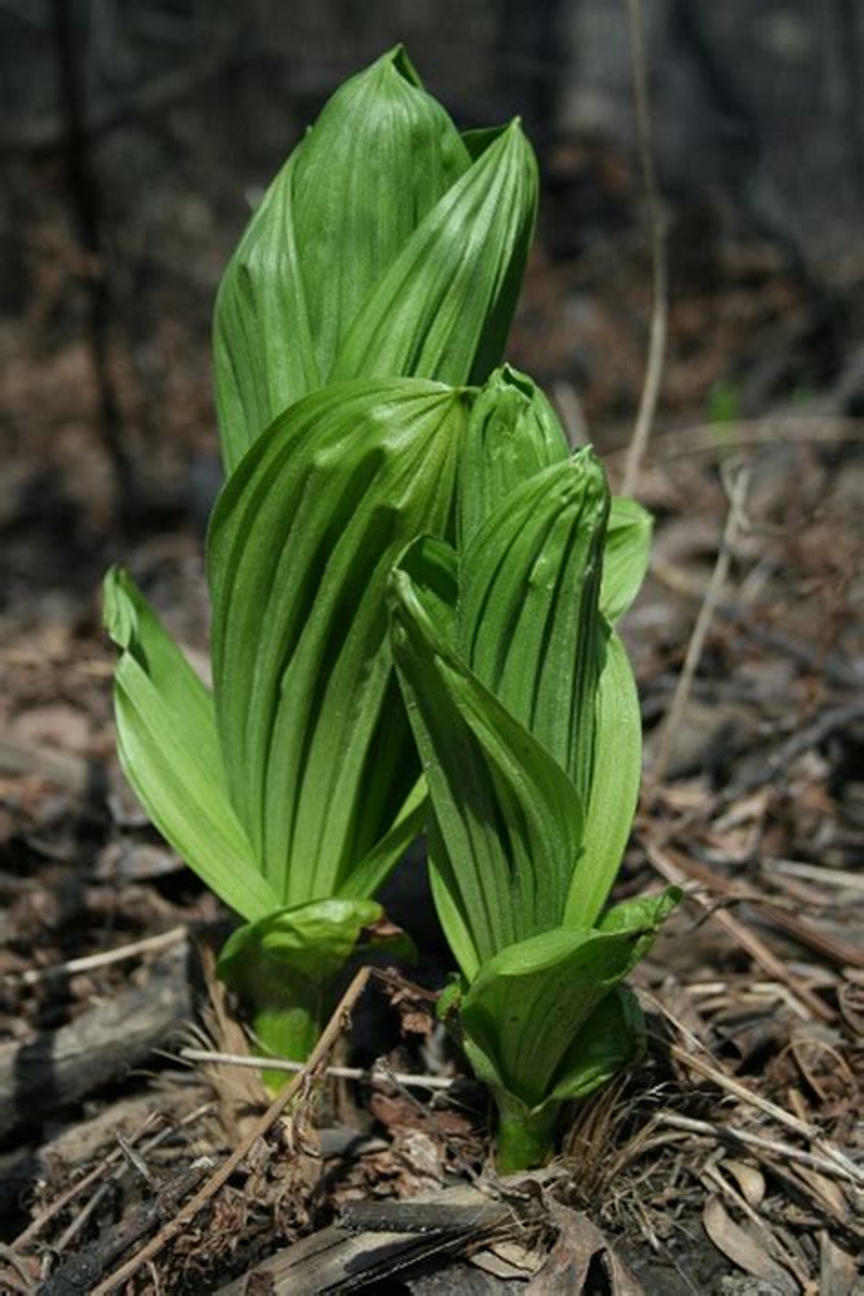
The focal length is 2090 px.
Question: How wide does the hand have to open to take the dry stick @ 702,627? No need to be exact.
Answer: 4 mm

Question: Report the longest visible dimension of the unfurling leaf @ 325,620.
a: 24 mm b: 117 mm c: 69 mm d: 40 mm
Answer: b

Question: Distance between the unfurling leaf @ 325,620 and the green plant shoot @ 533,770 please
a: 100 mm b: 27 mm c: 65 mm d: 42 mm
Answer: c

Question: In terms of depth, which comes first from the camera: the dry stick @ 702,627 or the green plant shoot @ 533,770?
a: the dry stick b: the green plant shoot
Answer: b

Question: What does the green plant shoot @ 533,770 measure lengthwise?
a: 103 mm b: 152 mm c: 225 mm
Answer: b

